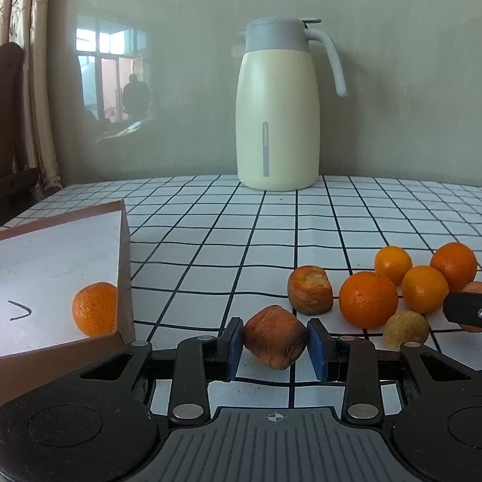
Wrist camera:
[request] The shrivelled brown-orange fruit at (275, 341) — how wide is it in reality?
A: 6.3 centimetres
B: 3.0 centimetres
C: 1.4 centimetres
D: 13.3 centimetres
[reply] B
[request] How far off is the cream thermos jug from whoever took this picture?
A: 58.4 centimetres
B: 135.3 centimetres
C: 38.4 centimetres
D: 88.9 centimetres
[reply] C
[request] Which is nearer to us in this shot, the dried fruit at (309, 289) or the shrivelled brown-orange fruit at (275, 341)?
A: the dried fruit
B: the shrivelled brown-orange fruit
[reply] B
